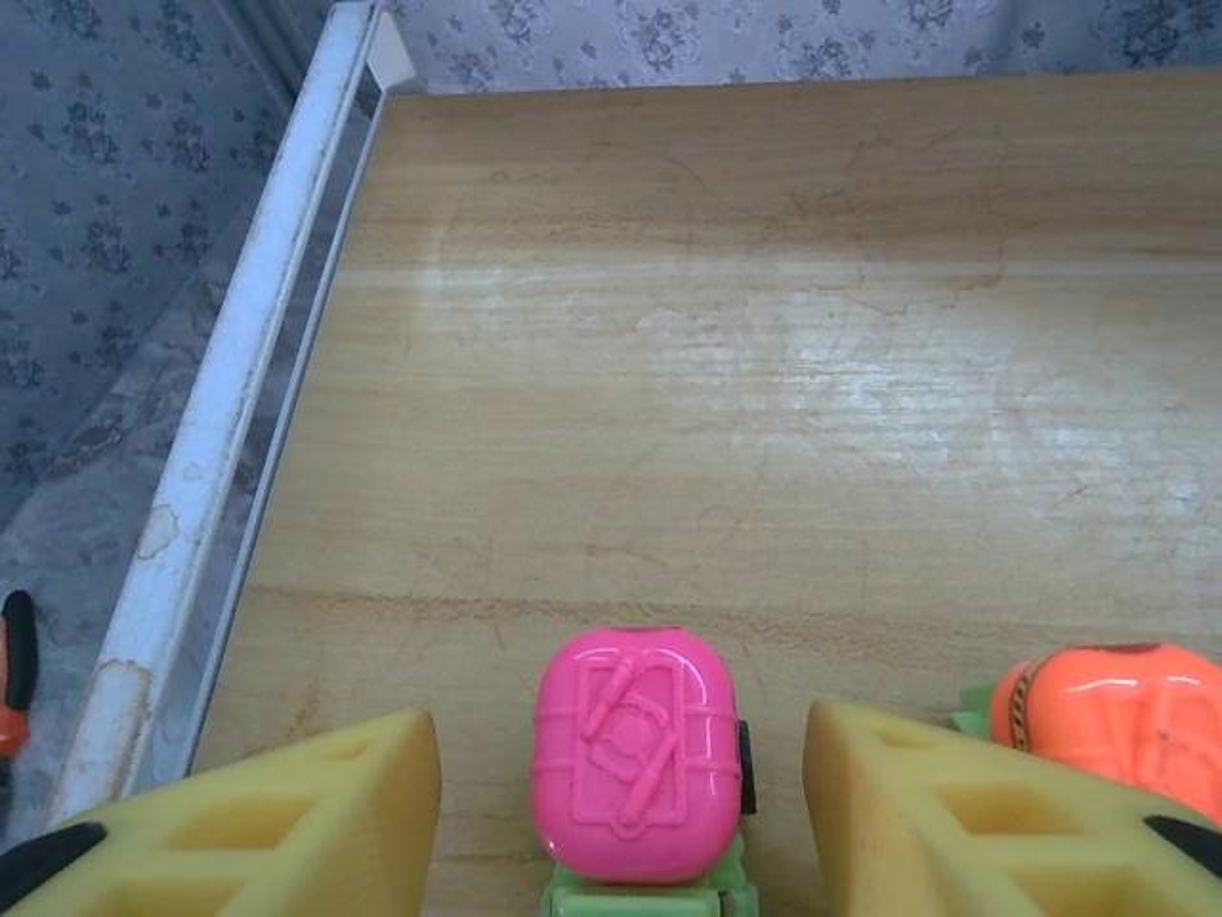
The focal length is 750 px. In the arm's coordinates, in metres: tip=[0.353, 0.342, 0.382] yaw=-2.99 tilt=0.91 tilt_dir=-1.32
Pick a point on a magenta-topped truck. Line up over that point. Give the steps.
Magenta-topped truck: pixel (634, 753)
Where the gripper would land: (622, 741)
Error right in the picture ≈ 0.003 m
Error up in the picture ≈ -0.001 m
Picture right, in the arm's axes = (cos(yaw), sin(yaw)) = (cos(-2.99), sin(-2.99)) = (-0.989, -0.151)
Picture up, in the arm's axes = (-sin(yaw), cos(yaw)) = (0.151, -0.989)
Move = error right × picture right + error up × picture up = 0.003 × (-0.989, -0.151) + (-0.001) × (0.151, -0.989) = (-0.003, 0.001) m
New position = tip + move = (0.353, 0.342) + (-0.003, 0.001) = (0.350, 0.343) m
Distance to move = √((-0.003)² + 0.001²) = 0.003 m
Lined up before moving (within 0.02 m)? 0.003 < 0.02, so yes
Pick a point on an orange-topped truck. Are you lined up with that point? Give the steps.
Orange-topped truck: pixel (1117, 723)
Where the gripper would land: (622, 741)
Error right in the picture ≈ 0.056 m
Error up in the picture ≈ 0.000 m
Picture right, in the arm's axes = (cos(yaw), sin(yaw)) = (cos(-2.99), sin(-2.99)) = (-0.989, -0.151)
Picture up, in the arm's axes = (-sin(yaw), cos(yaw)) = (0.151, -0.989)
Move = error right × picture right + error up × picture up = 0.056 × (-0.989, -0.151) + 0.000 × (0.151, -0.989) = (-0.055, -0.008) m
New position = tip + move = (0.353, 0.342) + (-0.055, -0.008) = (0.298, 0.334) m
Distance to move = √((-0.055)² + (-0.008)²) = 0.056 m
Lined up (within 0.02 m)? 0.056 ≥ 0.02, so no
